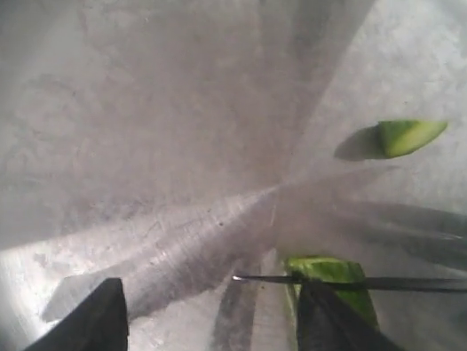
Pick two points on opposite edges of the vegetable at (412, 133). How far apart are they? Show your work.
Actual size ≈ 1.2 cm
Edge pixels: (412, 120), (414, 151)
Size in pixels = √((414 − 412)² + (151 − 120)²) = 31 px
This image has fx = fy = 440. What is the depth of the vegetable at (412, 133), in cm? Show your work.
Depth = focal length × actual size / size in pixels = 440 × 1.2 / 31 = 17.0 cm
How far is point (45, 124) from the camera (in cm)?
16.1
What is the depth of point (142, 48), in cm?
16.7
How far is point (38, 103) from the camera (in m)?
0.161
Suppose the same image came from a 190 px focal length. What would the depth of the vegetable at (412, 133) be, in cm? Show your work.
Depth = focal length × actual size / size in pixels = 190 × 1.2 / 31 = 7.4 cm
